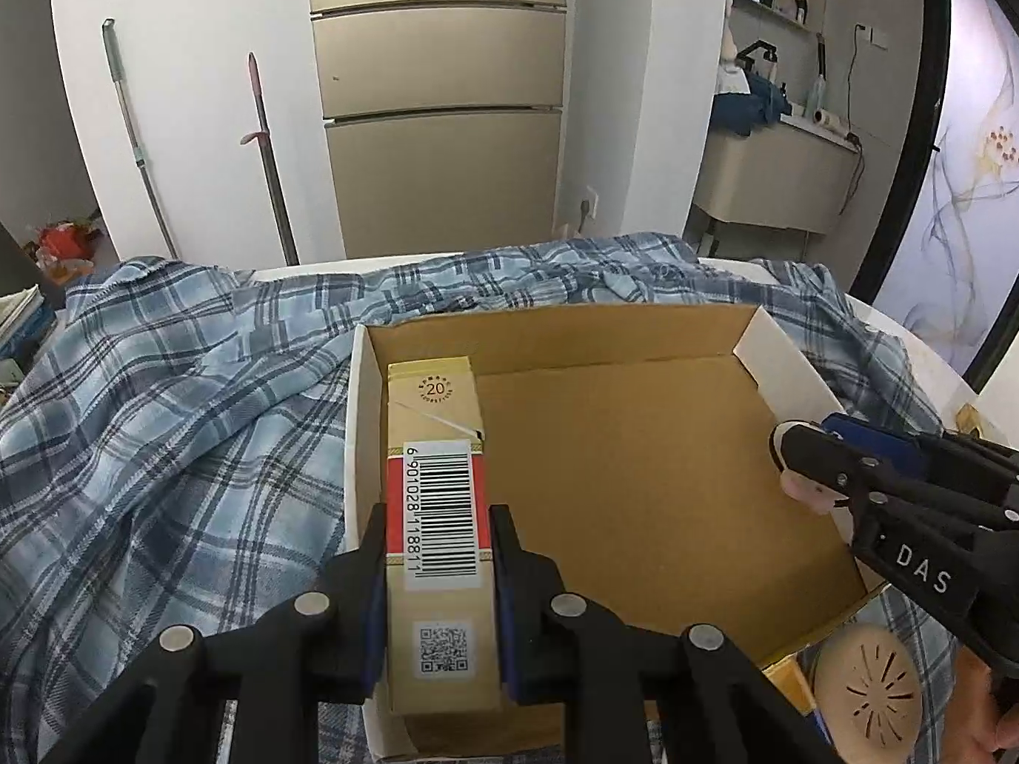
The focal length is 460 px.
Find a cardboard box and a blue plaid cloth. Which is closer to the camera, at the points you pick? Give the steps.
Cardboard box: pixel (440, 660), depth: about 8.0 cm
Blue plaid cloth: pixel (156, 480), depth: about 17.7 cm
Depths: 8.0 < 17.7
Answer: cardboard box
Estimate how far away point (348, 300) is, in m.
0.289
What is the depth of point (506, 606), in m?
0.081
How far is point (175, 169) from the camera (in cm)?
118.3
